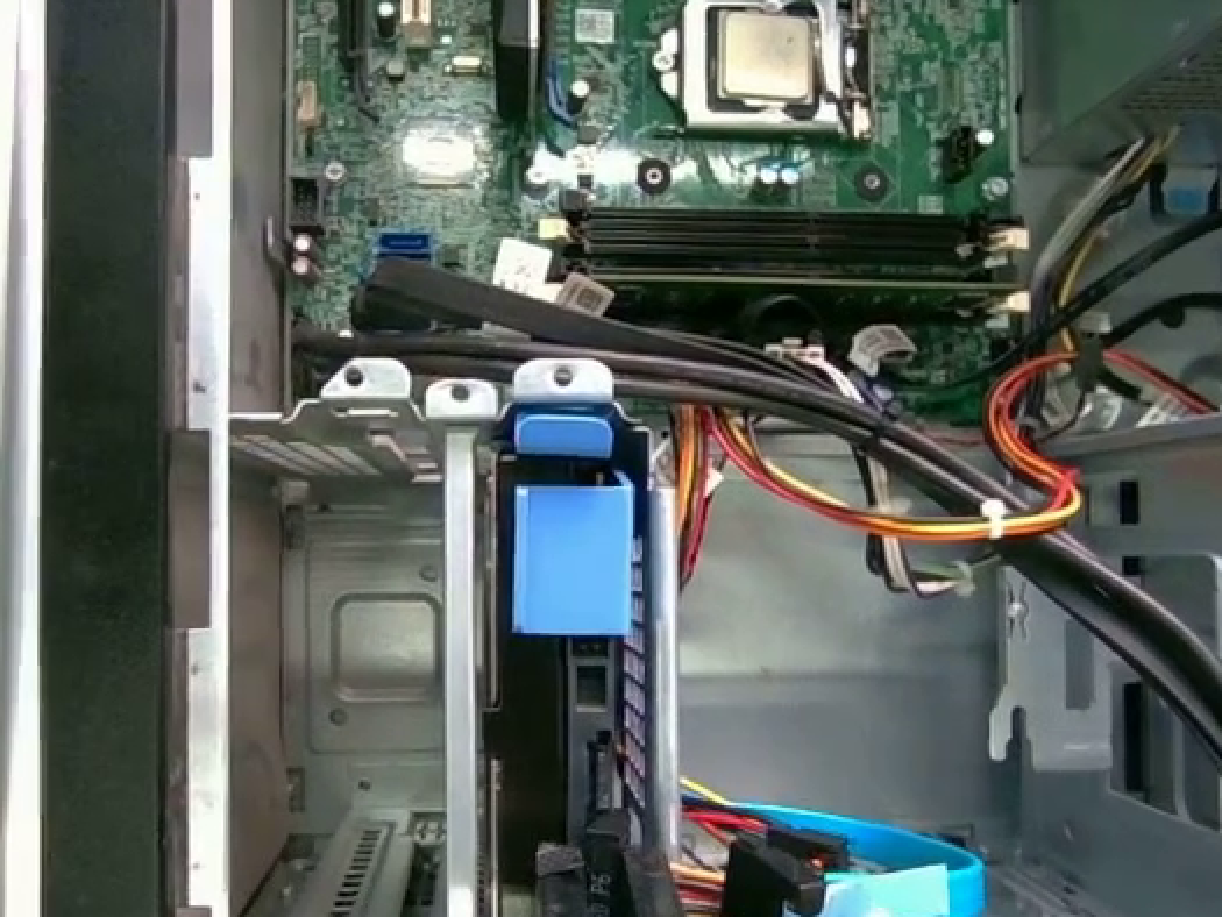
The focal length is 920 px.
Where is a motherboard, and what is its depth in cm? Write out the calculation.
Pixel: (759, 145)
Edge pixels: (289, 171), (1011, 171)
Apparent span = 1011 − 289 = 722 px
Actual span ≈ 24.5 cm
Depth = focal length × actual span ÷ apparent span = 920 × 24.5 ÷ 722 = 31.2 cm
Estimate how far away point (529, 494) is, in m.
0.161
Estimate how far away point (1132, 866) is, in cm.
26.2
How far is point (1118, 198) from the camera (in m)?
0.303
